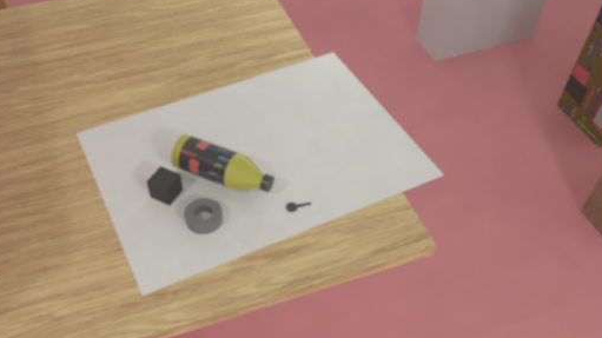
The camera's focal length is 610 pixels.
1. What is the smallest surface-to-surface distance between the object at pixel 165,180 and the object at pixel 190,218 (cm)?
around 3.7 cm
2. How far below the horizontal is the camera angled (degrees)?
around 47°
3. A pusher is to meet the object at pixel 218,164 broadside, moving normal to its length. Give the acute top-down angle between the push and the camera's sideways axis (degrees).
around 66°
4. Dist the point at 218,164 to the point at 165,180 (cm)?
around 9.4 cm
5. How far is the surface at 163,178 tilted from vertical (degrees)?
around 90°
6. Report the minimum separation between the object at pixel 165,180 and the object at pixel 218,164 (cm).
around 2.3 cm
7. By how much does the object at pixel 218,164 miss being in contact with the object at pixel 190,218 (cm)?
around 3.4 cm
